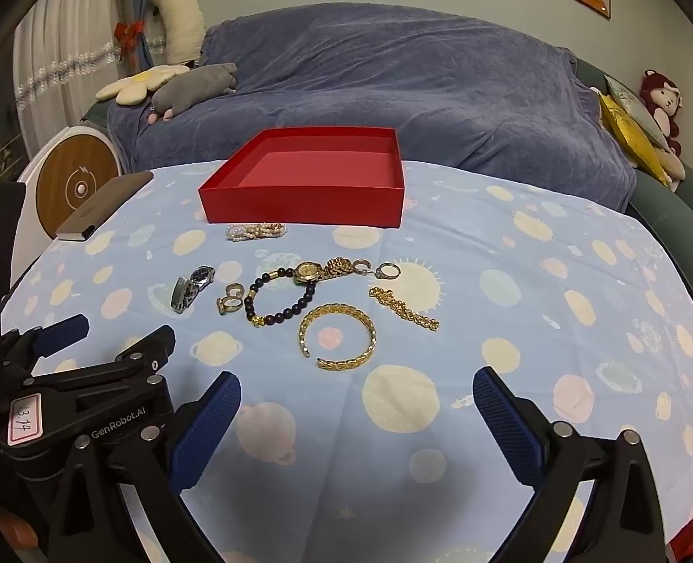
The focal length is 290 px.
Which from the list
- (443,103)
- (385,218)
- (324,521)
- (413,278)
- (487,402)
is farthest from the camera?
(443,103)

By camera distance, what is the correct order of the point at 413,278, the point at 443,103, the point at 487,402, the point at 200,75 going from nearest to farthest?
the point at 487,402, the point at 413,278, the point at 443,103, the point at 200,75

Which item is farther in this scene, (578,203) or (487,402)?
(578,203)

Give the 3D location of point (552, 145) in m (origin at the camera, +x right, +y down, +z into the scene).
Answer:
(0.692, -0.467, 0.701)

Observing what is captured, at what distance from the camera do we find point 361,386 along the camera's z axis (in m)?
0.188

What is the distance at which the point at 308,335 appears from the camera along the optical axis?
0.218 m

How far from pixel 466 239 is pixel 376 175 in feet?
0.586

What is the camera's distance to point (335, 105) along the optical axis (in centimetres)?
79.2

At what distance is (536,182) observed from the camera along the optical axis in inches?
29.75

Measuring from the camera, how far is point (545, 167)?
72.9 centimetres

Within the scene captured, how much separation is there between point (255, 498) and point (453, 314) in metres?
0.206

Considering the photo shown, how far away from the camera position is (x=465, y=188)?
38.6cm

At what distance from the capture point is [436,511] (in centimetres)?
12.3

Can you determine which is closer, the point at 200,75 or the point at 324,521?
the point at 324,521

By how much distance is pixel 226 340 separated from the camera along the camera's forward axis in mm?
213

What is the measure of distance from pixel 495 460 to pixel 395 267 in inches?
7.48

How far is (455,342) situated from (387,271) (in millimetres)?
93

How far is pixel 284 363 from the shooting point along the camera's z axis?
7.88 inches

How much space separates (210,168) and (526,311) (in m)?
0.537

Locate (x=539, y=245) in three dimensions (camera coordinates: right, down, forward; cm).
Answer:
(24.2, -4.7, 29.9)

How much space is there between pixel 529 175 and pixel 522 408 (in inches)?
37.65

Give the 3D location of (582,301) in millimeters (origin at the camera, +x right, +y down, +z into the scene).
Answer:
(259, 20, 234)

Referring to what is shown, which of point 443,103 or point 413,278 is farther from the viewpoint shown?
point 443,103
